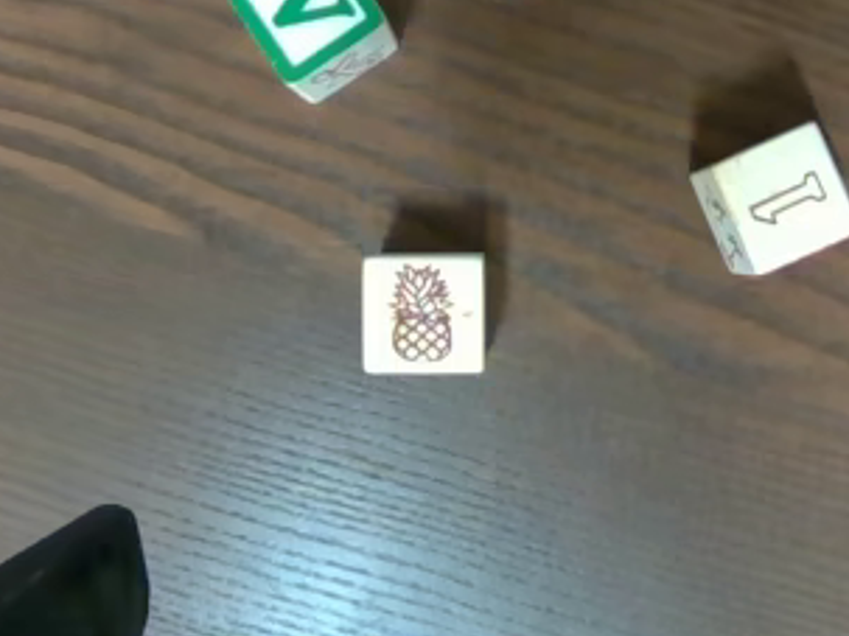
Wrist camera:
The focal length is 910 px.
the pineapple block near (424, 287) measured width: 2.9 centimeters.
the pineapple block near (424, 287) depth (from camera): 22.8 centimeters.
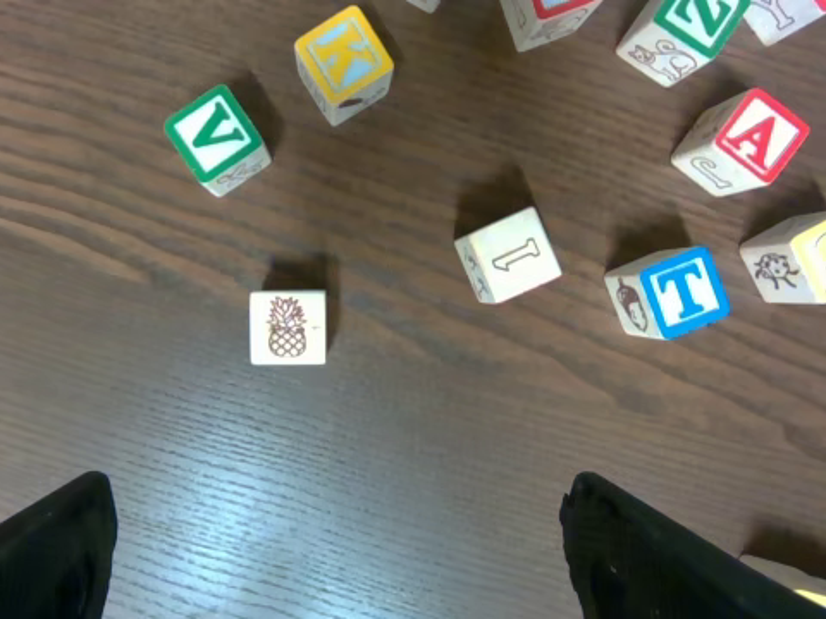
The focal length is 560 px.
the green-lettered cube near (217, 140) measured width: 2.9 centimeters.
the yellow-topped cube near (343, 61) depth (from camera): 22.1 centimeters.
